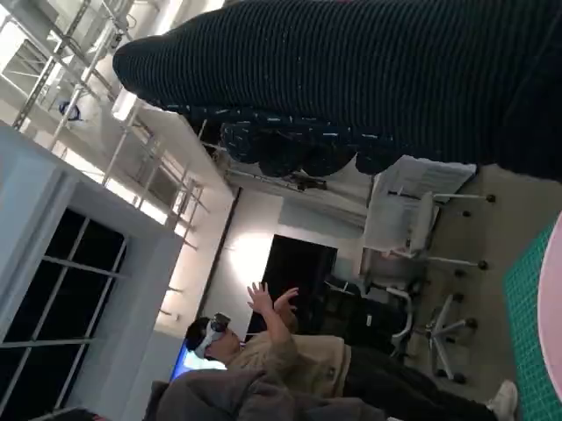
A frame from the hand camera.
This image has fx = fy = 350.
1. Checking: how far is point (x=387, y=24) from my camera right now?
6.8 cm
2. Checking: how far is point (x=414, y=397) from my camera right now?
128.9 cm
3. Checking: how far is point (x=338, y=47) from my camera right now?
7.1 cm
